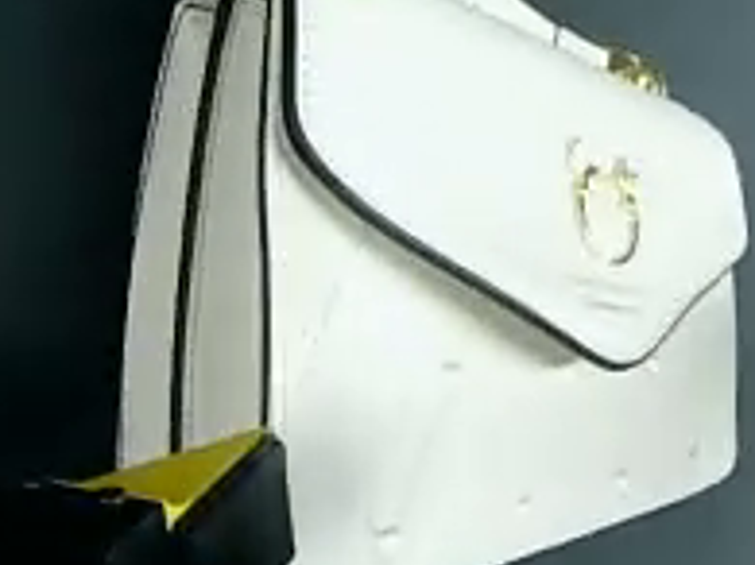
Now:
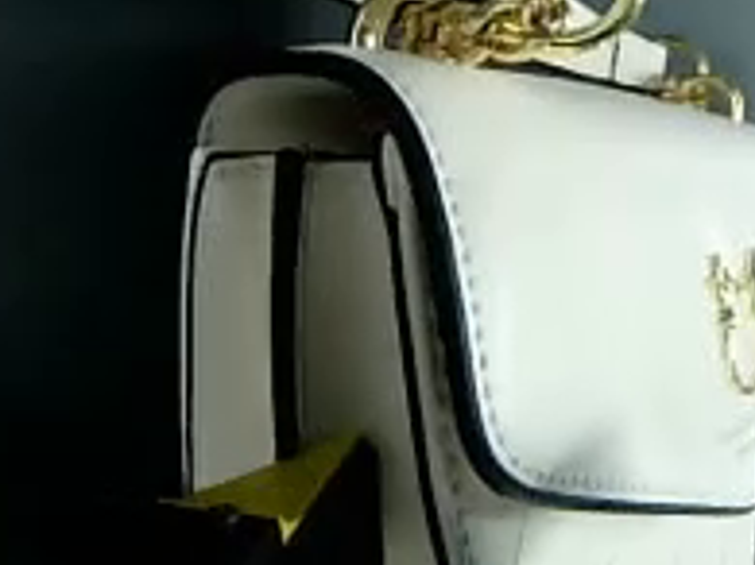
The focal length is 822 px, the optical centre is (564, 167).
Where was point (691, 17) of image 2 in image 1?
[650, 45]
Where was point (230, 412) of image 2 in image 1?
[166, 189]
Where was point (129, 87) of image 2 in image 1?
out of view
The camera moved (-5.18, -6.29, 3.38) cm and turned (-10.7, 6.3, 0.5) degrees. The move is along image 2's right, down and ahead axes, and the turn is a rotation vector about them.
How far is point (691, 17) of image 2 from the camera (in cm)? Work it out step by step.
In image 1: (650, 45)
Lens distortion: small
Without the rotation = (650, 45) rotated by (10.7, -6.3, -0.5) degrees = (559, -118)
Shift in y = -118 − 17 = -135 px
Pixels from centre = -118 − 167 = -285 px
Depth = (focal length × move down − pixels from centre × move ahead) / shift = (822 × (-6.29) − (-285) × 3.38) / (-135) = (-5170.38 − (-963.3)) / (-135) = -4207.08 / (-135) = 31.2 cm
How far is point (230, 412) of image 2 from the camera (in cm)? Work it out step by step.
In image 1: (166, 189)
Lens distortion: too large to triangulate
Depth ≈ 11.9 cm
